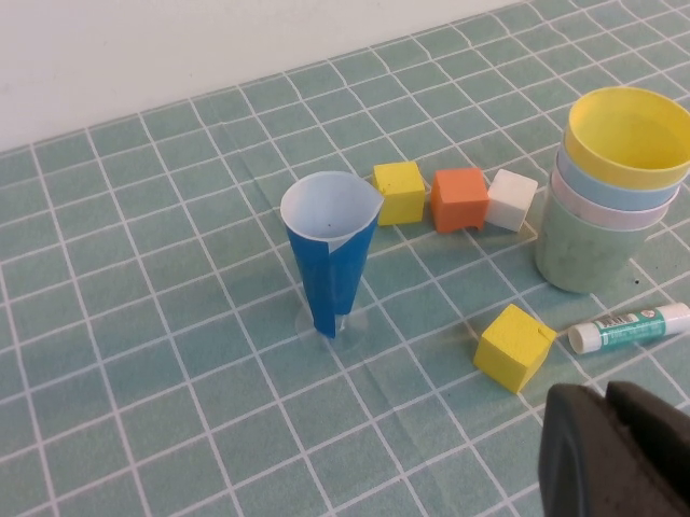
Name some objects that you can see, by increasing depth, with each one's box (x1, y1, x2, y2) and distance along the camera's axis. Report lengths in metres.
- blue cup: [556, 145, 679, 211]; 0.391 m
- blue cup: [280, 171, 384, 339]; 0.400 m
- yellow cube: [474, 304, 556, 393]; 0.412 m
- yellow cup: [565, 87, 690, 190]; 0.427 m
- green cup: [535, 190, 657, 293]; 0.438 m
- white and teal tube: [568, 304, 690, 354]; 0.443 m
- orange cube: [430, 168, 489, 233]; 0.489 m
- yellow cube: [373, 162, 425, 226]; 0.499 m
- white cube: [485, 169, 538, 232]; 0.505 m

